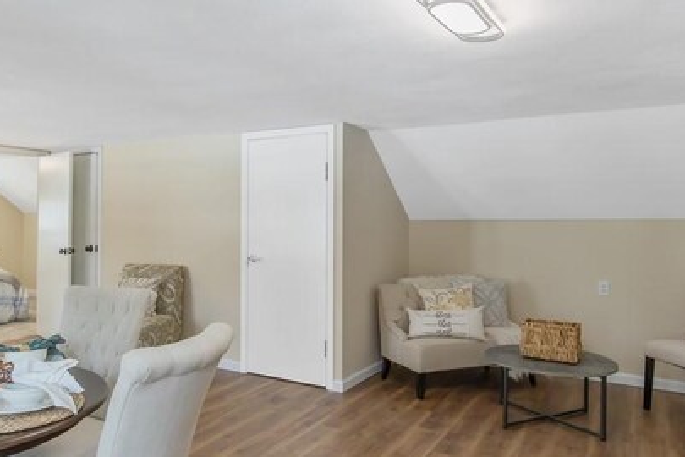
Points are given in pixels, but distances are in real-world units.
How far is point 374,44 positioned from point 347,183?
1.84m

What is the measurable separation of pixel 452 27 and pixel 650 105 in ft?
7.27

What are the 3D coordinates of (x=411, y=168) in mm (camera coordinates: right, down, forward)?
(591, -528, 4843)

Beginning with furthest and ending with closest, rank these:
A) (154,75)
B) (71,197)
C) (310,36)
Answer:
1. (71,197)
2. (154,75)
3. (310,36)

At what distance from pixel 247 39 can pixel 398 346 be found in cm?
280

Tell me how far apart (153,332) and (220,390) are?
0.79 m

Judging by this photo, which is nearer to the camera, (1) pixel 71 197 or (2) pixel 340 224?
(2) pixel 340 224

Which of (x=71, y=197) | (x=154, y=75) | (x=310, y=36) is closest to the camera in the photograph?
(x=310, y=36)

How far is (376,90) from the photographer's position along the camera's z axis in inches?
127

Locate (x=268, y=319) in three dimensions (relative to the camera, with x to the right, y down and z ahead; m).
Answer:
(-0.63, 0.75, 4.46)

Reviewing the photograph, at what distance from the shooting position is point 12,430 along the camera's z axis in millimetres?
1464

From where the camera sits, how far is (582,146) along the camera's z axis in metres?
4.15

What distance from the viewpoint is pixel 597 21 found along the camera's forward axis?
2.22 meters

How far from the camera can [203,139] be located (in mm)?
4793

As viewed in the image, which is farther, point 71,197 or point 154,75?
point 71,197

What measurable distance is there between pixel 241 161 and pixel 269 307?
1.26 metres

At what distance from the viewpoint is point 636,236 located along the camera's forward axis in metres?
4.66

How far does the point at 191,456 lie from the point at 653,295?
148 inches

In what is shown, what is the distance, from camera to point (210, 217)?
478 centimetres

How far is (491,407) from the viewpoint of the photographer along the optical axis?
13.1 feet

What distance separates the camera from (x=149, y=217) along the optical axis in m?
5.11

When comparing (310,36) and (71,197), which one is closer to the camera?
(310,36)

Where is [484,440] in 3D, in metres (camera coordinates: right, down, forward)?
(0.84, 1.28, 3.37)
